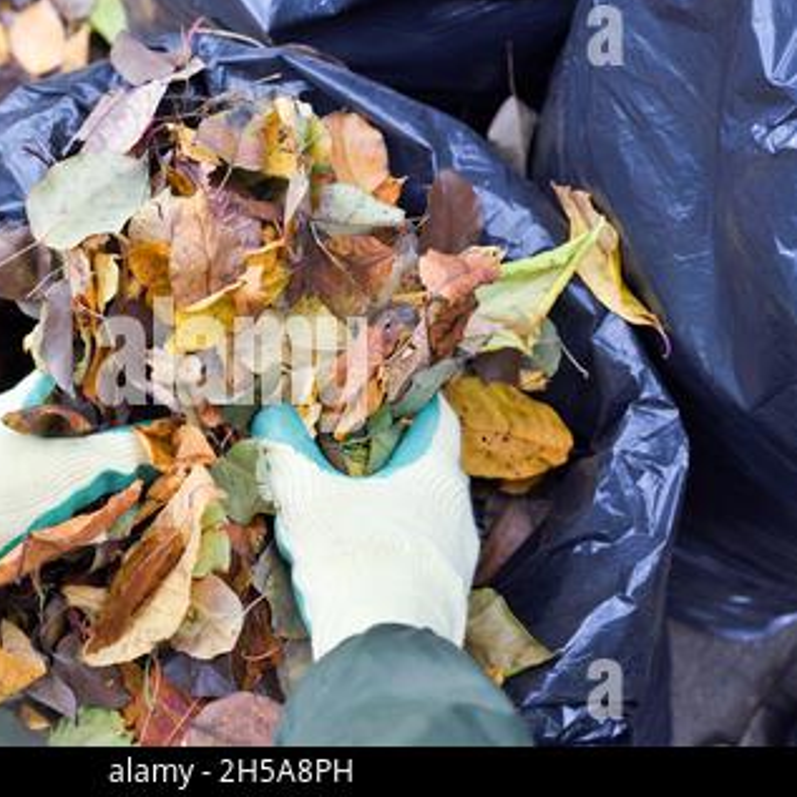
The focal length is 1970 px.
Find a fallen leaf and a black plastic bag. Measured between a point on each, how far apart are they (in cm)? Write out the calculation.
Fallen leaf: at (154, 579), depth ≈ 111.9 cm
Black plastic bag: at (604, 413), depth ≈ 116.1 cm
Difference in the image plane ≈ 28.0 cm
Depth difference = 116.1 - 111.9 = 4.2 cm
Total distance = √(difference in the image plane² + depth difference²) = √(28.0² + 4.2²) = 28.3 cm
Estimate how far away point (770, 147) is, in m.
1.03
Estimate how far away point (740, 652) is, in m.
1.39
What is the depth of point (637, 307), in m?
1.14
